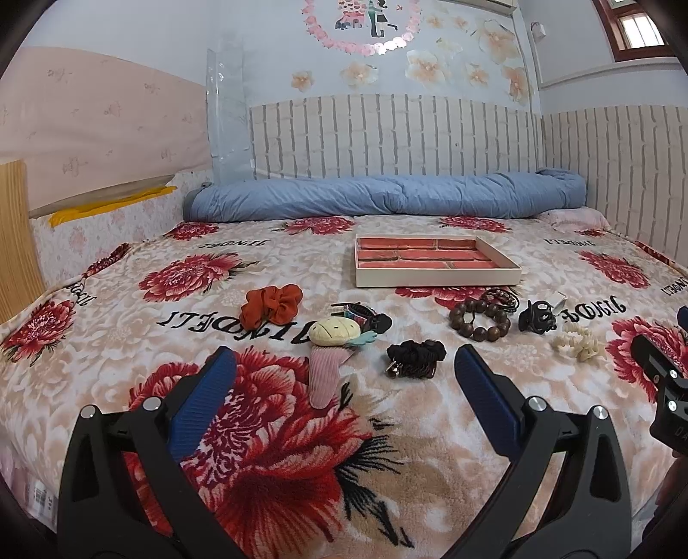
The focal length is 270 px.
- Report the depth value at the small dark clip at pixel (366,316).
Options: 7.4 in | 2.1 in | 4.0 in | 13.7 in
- 13.7 in
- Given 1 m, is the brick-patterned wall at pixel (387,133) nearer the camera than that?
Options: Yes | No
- No
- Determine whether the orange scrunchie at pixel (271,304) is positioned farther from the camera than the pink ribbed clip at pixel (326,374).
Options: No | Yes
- Yes
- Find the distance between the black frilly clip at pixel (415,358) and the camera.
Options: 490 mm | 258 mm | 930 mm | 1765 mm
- 258 mm
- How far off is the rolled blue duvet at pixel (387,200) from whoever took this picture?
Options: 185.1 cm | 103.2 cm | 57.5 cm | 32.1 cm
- 103.2 cm
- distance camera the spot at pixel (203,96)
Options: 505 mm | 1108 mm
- 1108 mm
